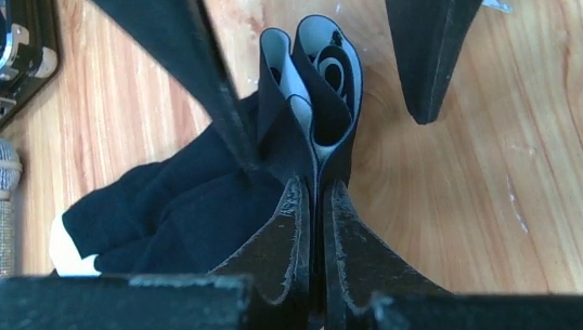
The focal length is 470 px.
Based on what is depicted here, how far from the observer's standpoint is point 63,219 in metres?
0.250

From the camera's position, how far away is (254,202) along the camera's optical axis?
18.6 cm

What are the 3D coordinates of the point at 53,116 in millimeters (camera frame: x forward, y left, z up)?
(342, 168, 35)

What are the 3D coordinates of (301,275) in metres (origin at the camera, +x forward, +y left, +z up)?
(0.081, -0.002, -0.019)

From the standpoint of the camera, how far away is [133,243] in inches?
8.79

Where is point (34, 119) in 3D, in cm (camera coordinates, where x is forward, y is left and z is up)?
(36.0, 19.1, 3.4)

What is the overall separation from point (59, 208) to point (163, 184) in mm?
153

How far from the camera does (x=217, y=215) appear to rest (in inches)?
7.55

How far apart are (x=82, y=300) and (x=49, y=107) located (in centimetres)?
35.5

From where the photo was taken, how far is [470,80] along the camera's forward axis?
0.162 metres

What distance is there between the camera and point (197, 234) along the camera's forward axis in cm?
19.5

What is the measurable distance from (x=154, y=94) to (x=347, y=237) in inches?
8.09

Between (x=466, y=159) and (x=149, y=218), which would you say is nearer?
(x=466, y=159)

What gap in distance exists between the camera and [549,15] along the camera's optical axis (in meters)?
0.147

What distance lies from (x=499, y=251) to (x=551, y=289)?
0.019 metres

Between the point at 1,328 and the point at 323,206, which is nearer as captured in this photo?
the point at 1,328

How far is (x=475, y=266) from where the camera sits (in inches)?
6.13

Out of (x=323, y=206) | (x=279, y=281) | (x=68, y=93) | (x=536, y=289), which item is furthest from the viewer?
(x=68, y=93)

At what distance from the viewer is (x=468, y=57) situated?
163 millimetres

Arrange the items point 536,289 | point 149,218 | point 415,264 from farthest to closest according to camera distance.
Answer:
point 149,218
point 415,264
point 536,289

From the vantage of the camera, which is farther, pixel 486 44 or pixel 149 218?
pixel 149 218

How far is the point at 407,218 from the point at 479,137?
0.039 m

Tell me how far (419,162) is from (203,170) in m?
0.090
